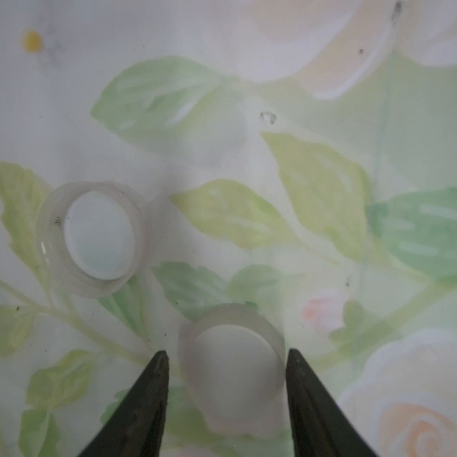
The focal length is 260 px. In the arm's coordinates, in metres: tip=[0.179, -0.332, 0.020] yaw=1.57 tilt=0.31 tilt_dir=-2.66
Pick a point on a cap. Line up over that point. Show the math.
Cap: pixel (235, 379)
Going straight down, the gripper lands at: (230, 366)
Error right in the image ≈ 0.002 m
Error up in the image ≈ -0.004 m
Image right, in the arm's axes = (cos(yaw), sin(yaw)) = (cos(1.57), sin(1.57)) = (0.001, 1.000)
Image up, in the arm's axes = (-sin(yaw), cos(yaw)) = (-1.000, 0.001)
Move = error right × image right + error up × image up = 0.002 × (0.001, 1.000) + (-0.004) × (-1.000, 0.001) = (0.004, 0.002) m
Target = tip + move = (0.179, -0.332) + (0.004, 0.002) = (0.183, -0.330) m
Length of the move = √(0.004² + 0.002²) = 0.004 m
Lined up before moving (within 0.02 m)? 0.004 < 0.02, so yes
